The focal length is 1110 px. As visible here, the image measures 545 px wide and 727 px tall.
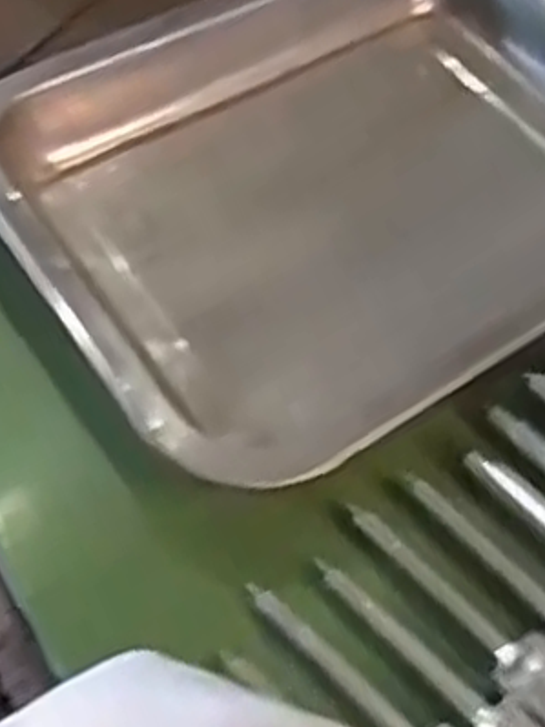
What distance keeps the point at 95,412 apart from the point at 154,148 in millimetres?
116

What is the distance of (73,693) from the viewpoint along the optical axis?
270 mm

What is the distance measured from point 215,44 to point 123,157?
0.206ft

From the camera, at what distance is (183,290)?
40.8cm

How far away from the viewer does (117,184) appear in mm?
422

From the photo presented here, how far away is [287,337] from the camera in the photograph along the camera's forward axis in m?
0.415

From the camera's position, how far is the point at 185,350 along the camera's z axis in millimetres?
398

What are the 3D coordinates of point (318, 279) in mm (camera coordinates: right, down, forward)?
(17, -33, 426)

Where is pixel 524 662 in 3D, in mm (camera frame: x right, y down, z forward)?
(69, 81, 327)

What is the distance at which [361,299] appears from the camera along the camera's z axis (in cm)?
42.7

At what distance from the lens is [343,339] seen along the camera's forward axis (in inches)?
16.47

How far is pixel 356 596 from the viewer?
13.35 inches

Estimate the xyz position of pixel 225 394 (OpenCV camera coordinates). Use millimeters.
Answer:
(-17, 10, 399)

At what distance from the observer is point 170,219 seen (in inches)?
16.51
